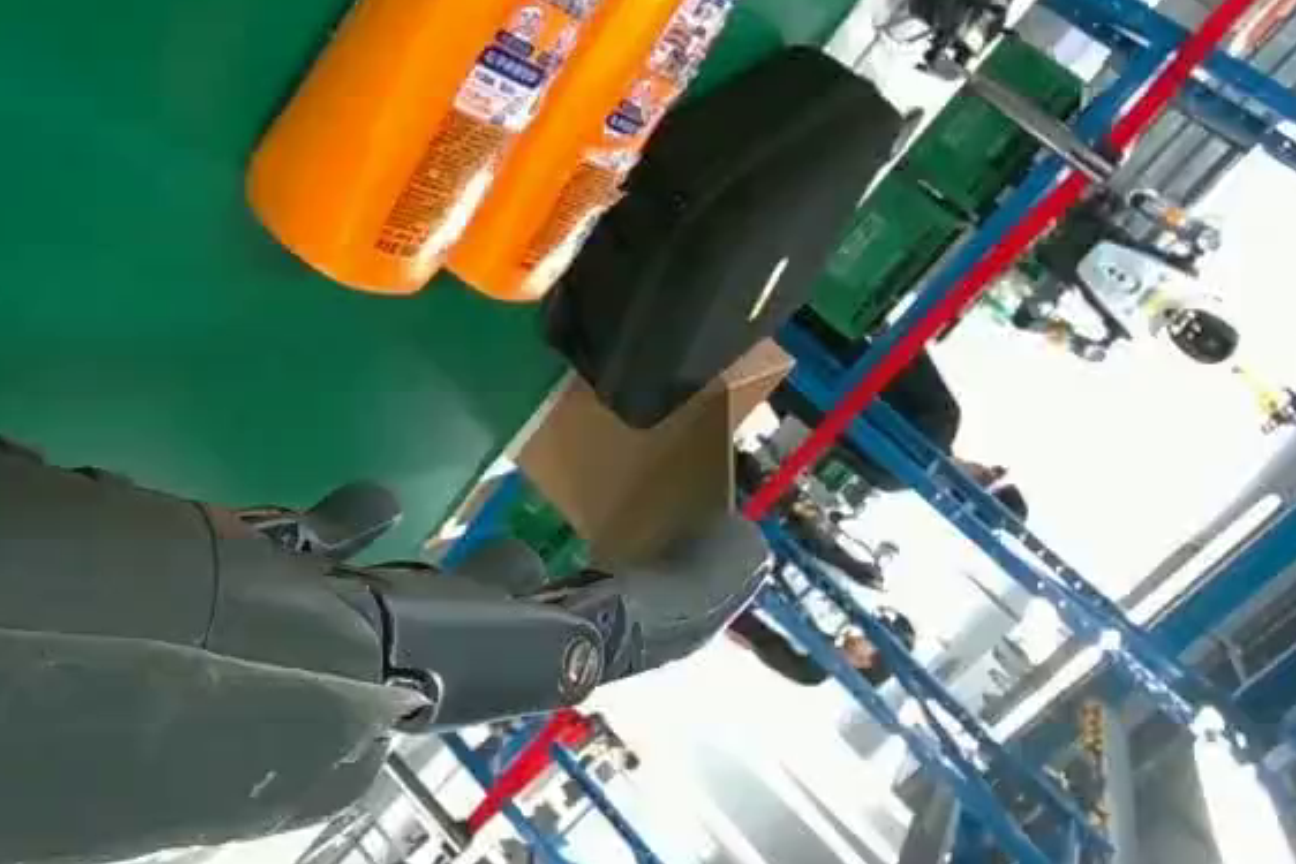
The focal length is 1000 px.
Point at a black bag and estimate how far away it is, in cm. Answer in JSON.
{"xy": [702, 261], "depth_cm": 63.3}
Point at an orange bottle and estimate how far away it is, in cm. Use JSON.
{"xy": [416, 100], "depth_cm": 34.7}
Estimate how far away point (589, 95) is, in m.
0.424
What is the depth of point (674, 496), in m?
0.824
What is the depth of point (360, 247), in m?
0.374
